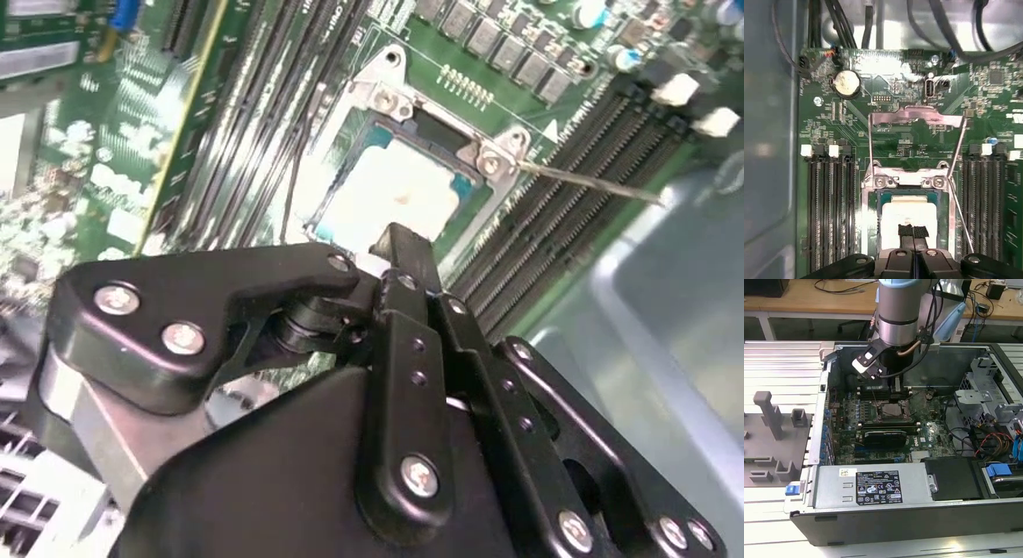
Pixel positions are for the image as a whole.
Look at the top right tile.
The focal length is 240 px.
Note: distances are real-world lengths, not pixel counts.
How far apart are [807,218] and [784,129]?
0.242ft

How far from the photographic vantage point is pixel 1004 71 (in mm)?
199

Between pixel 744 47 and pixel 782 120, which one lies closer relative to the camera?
pixel 744 47

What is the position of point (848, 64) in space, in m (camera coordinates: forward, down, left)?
(0.205, -0.062, 0.028)

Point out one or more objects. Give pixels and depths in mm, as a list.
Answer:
- cpu (905,213): 190 mm
- open motherboard socket (908,178): 194 mm

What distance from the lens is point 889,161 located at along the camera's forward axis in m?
0.200

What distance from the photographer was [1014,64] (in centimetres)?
19.9

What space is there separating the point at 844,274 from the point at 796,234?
0.123 meters

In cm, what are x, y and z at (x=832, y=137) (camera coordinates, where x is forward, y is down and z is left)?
(20.3, -0.2, 4.2)

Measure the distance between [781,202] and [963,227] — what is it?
0.470 feet

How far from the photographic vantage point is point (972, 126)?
0.198 m

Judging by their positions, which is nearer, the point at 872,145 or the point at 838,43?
the point at 872,145

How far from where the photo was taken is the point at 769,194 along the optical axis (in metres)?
0.164

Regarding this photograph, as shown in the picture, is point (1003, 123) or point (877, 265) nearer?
point (877, 265)

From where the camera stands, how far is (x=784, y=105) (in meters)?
0.186

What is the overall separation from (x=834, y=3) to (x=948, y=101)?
12.9 centimetres

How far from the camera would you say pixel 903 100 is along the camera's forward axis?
0.661ft

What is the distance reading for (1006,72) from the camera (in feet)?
0.652
